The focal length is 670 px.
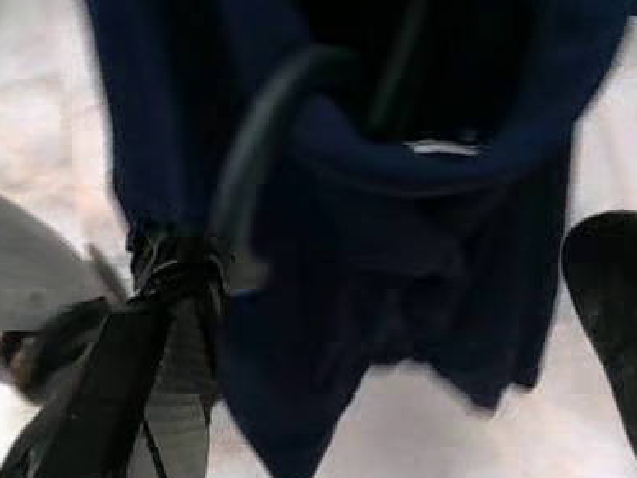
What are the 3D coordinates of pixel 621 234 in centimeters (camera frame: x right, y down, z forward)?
(4.0, -0.1, 8.9)

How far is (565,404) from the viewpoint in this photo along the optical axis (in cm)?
68.0

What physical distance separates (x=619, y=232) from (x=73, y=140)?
0.945 meters

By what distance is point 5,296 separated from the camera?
32.4cm

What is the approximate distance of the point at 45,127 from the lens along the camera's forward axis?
959 millimetres

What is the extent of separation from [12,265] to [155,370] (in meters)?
0.285

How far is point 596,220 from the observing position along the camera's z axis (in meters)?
0.095

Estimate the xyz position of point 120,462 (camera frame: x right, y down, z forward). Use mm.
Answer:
(-18, 20, 60)

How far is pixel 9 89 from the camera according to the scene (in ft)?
3.285

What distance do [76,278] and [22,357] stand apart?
2.01 inches

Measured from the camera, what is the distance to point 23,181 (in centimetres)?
92.6

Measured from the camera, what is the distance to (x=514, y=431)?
2.223ft

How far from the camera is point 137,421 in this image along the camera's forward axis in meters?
0.062

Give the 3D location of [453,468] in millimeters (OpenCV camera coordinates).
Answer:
(137, 234, 672)

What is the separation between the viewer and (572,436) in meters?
0.667

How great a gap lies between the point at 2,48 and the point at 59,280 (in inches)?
32.99
